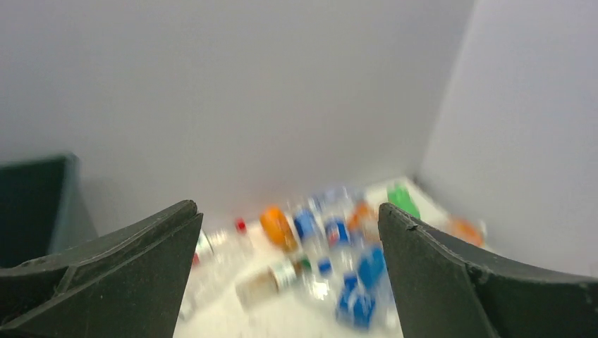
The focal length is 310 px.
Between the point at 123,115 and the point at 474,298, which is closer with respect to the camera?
the point at 474,298

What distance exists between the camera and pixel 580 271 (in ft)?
2.143

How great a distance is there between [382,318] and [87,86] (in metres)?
0.665

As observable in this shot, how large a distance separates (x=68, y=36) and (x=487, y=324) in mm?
571

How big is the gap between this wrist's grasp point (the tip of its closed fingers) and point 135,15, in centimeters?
46.1

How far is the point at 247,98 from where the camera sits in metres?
0.616

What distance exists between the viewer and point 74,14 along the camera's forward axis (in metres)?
0.422

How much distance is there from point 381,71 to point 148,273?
2.380ft

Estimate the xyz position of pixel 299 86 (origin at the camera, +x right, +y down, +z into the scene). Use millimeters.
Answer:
(4, -183, 651)

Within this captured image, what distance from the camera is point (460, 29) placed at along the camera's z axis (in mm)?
754

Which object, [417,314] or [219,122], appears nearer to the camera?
[417,314]

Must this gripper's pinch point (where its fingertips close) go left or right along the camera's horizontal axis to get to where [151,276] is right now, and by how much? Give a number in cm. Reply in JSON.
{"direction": "left", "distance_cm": 4.4}

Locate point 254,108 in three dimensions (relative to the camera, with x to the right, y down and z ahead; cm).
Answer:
(-8.8, -13.5, 63.7)

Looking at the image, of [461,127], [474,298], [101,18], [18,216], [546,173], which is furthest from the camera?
[461,127]

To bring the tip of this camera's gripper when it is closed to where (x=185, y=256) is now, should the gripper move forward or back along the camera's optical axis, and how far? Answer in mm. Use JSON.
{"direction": "back", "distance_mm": 18}

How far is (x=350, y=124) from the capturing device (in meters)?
0.780

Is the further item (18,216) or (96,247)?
(18,216)

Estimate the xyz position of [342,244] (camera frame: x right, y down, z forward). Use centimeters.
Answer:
(10.7, 17.1, 72.5)

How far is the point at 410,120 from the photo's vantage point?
86.8cm

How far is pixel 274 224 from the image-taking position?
0.756m

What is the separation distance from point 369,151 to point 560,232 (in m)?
0.470

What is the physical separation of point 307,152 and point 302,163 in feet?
0.108

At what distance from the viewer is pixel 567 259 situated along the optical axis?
671 mm

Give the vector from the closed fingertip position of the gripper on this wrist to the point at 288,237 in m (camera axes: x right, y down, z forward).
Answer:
(-0.016, 0.143, 0.601)

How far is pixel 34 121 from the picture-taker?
18.93 inches

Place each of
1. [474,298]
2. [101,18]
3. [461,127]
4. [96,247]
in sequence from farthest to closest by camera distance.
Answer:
[461,127]
[101,18]
[96,247]
[474,298]

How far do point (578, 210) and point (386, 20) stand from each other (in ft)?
1.870
